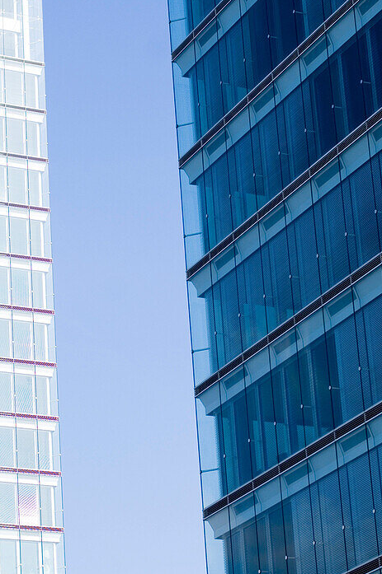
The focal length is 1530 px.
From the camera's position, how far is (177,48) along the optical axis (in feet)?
194

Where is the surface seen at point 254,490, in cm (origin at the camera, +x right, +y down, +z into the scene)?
(207, 663, 4956)

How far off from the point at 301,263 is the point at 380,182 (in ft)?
15.6

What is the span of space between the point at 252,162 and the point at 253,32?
4.85 meters

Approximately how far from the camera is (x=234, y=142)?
177ft

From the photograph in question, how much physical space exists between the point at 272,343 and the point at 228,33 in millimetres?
12552

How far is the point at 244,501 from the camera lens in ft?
164

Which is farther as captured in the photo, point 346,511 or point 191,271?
point 191,271

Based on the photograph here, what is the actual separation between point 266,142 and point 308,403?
32.1 ft

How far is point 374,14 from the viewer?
154 ft

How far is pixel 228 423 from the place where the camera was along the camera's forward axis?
170 feet

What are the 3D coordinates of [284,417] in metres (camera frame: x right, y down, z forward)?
(2.97, 4.18, 48.54)

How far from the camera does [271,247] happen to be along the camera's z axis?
50758 mm

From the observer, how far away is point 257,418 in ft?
165

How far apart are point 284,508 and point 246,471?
2900 millimetres

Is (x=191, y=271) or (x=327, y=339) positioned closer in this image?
(x=327, y=339)

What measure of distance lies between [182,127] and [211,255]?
6.08m

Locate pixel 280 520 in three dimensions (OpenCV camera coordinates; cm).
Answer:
(282, 736, 4781)

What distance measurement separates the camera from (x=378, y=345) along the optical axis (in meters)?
44.3

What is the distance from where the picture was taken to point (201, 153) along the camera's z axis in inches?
2209
